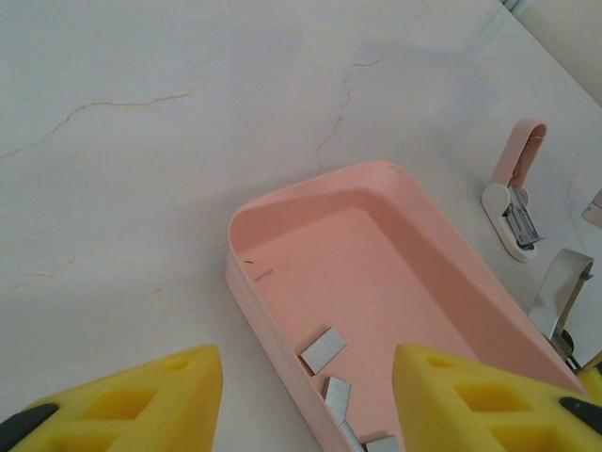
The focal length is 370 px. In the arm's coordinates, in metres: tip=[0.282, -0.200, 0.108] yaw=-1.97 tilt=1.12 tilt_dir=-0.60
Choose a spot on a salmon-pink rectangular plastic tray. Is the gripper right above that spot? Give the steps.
Salmon-pink rectangular plastic tray: at (350, 250)
Where the gripper would land: (229, 420)
Gap right in the image ≈ 0.067 m
Gap up in the image ≈ 0.101 m
Image right, in the arm's axes = (cos(yaw), sin(yaw)) = (cos(-1.97), sin(-1.97)) = (-0.389, -0.921)
Image up, in the arm's axes = (-sin(yaw), cos(yaw)) = (0.921, -0.389)
Move = gap right · image right + gap up · image up = 0.067 · (-0.389, -0.921) + 0.101 · (0.921, -0.389) = (0.067, -0.101) m
New position = tip + move = (0.282, -0.200) + (0.067, -0.101) = (0.349, -0.301) m
Distance to move = √(0.067² + (-0.101)²) = 0.121 m
Lined up (within 0.02 m)? 0.121 ≥ 0.02, so no
